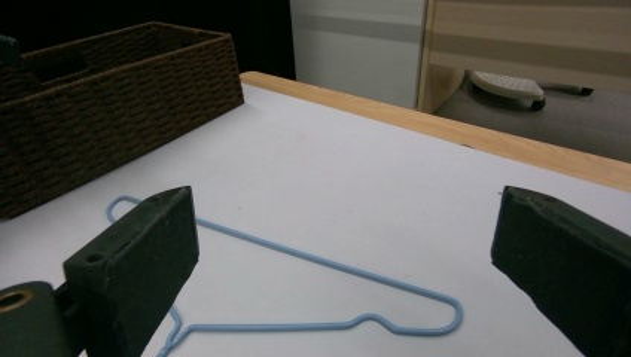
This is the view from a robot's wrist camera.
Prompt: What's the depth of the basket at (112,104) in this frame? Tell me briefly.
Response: The camera is separated from the basket at (112,104) by 418 mm.

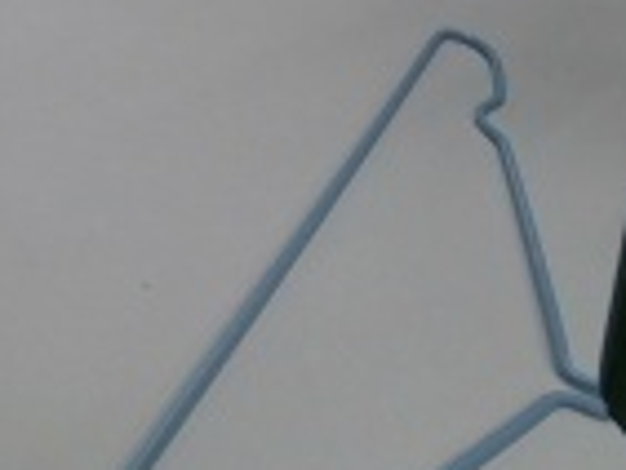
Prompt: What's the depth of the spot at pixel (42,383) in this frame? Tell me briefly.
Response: The camera is separated from the spot at pixel (42,383) by 296 mm.

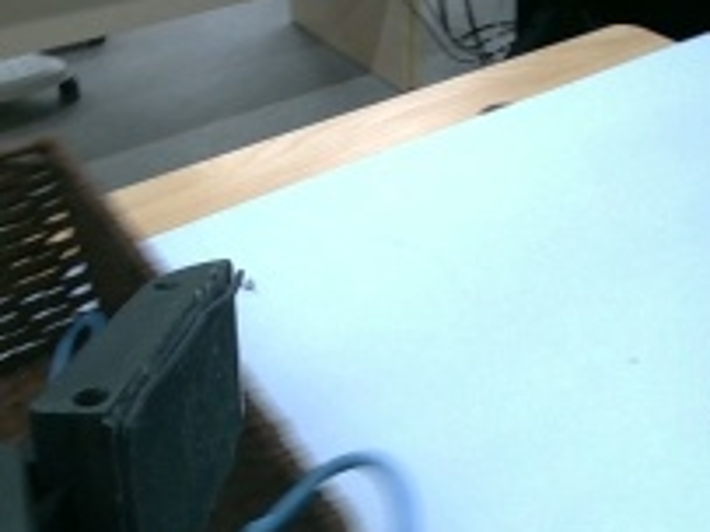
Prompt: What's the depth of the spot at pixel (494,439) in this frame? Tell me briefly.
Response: The camera is separated from the spot at pixel (494,439) by 361 mm.

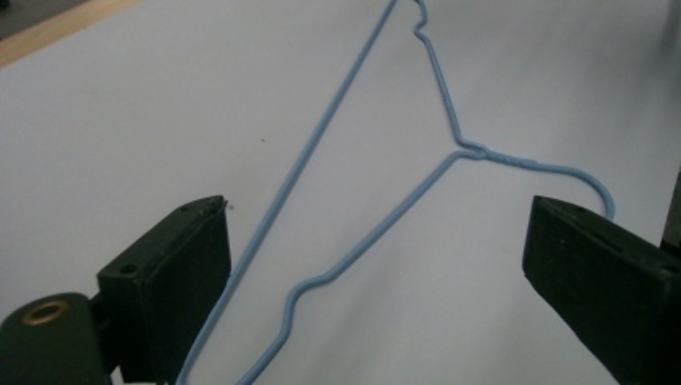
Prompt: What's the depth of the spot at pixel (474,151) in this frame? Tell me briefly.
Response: The camera is separated from the spot at pixel (474,151) by 242 mm.

